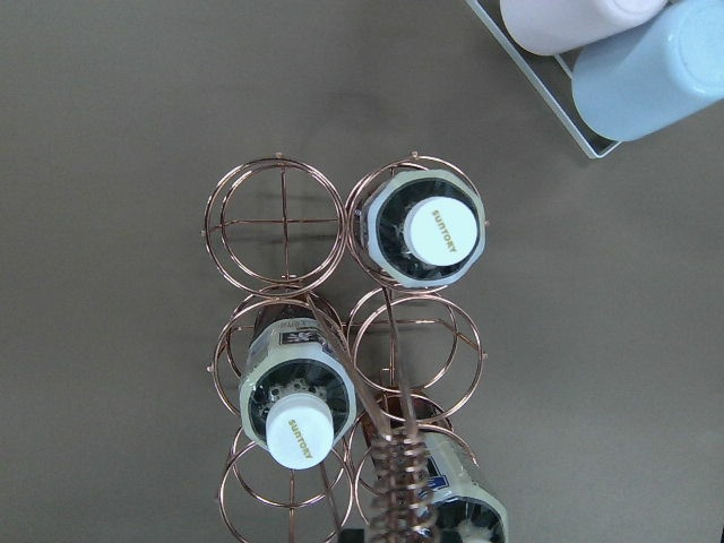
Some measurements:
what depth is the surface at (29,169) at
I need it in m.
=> around 0.44m
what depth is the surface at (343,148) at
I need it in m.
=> around 0.44m
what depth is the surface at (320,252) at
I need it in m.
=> around 0.45m
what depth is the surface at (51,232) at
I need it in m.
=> around 0.45m
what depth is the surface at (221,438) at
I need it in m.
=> around 0.47m
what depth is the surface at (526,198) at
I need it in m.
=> around 0.44m
